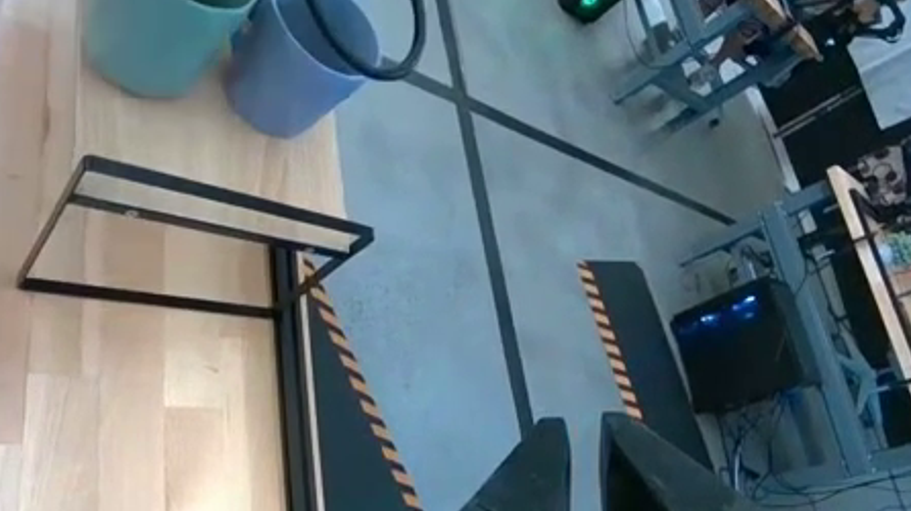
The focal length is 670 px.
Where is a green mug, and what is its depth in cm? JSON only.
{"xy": [166, 11], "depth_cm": 40.2}
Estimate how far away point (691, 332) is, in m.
2.95
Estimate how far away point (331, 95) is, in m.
0.49
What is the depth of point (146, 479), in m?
0.51
